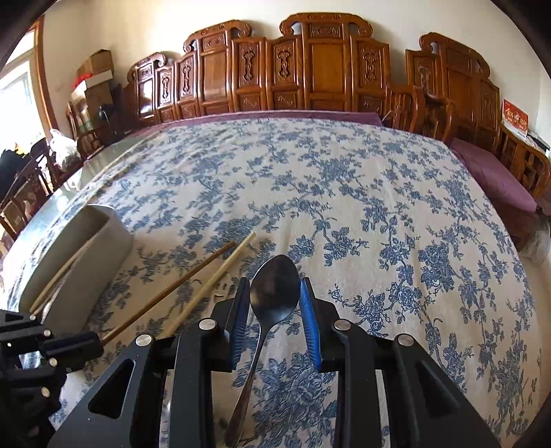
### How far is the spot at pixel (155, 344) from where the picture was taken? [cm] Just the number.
6.4

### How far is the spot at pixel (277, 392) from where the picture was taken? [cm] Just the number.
12.0

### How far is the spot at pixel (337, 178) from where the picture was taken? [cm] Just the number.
29.9

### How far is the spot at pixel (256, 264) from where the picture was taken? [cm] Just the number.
20.4

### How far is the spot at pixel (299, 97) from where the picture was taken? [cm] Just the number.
102.0

